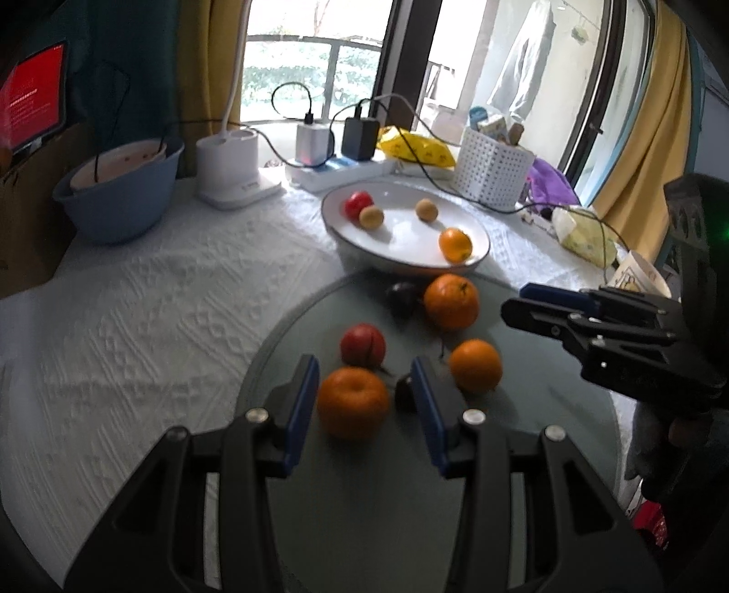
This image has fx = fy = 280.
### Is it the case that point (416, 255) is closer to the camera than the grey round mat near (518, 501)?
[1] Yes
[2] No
[2]

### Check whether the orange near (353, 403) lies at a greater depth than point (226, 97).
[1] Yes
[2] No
[2]

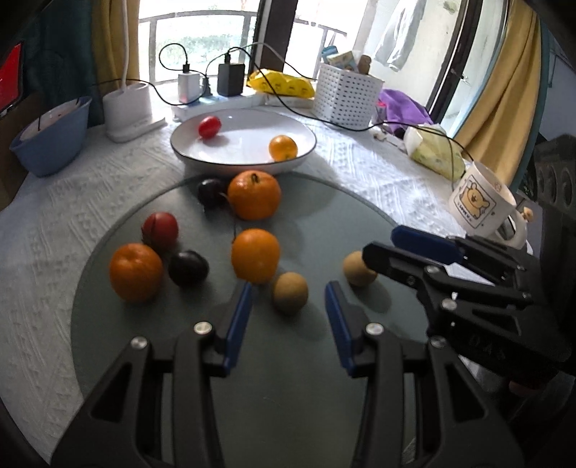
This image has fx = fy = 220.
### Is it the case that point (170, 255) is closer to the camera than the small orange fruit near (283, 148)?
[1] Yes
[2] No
[1]

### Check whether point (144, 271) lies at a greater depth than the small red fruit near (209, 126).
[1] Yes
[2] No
[2]

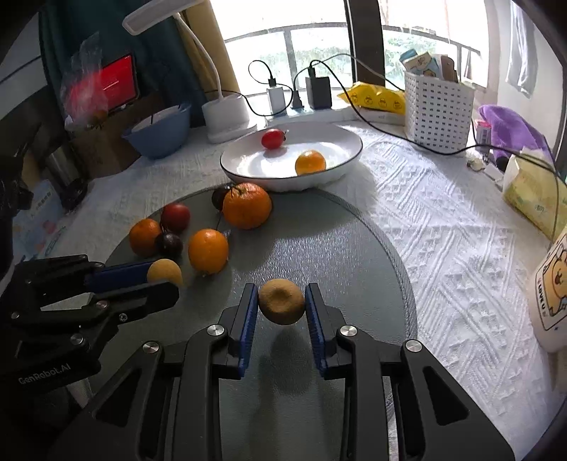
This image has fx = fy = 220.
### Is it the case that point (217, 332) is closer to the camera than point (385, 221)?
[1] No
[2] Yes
[2]

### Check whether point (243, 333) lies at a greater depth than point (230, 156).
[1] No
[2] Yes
[1]

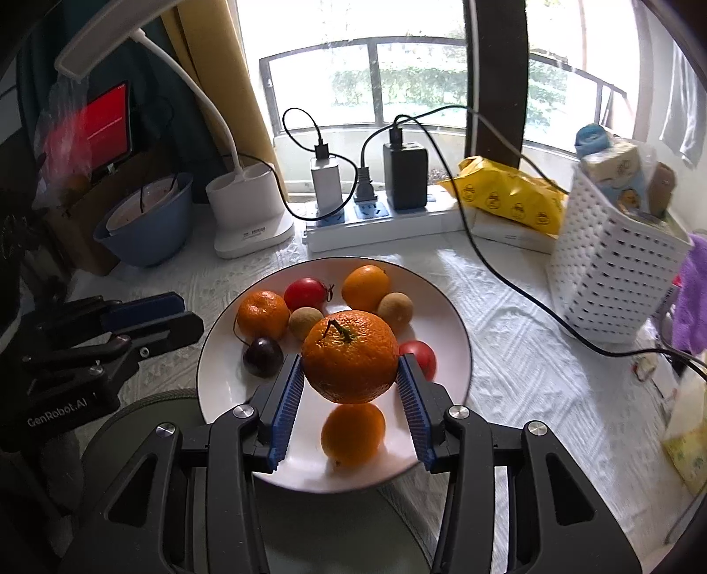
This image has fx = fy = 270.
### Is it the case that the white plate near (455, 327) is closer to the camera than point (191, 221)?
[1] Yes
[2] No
[1]

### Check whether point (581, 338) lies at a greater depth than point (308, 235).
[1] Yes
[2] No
[2]

